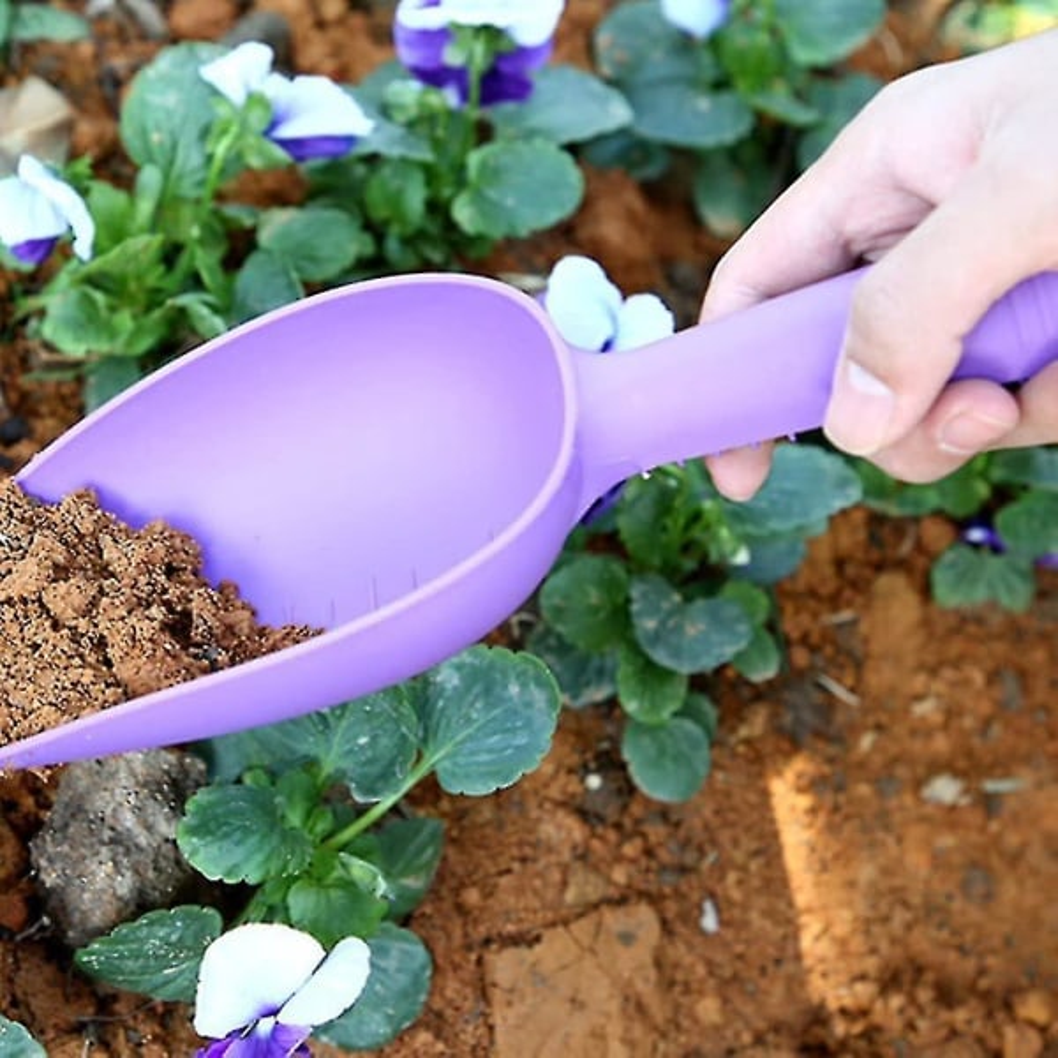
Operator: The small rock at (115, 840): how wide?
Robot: Around 1.7 inches across.
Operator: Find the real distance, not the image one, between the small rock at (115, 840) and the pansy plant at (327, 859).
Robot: They're about 2.4 inches apart.
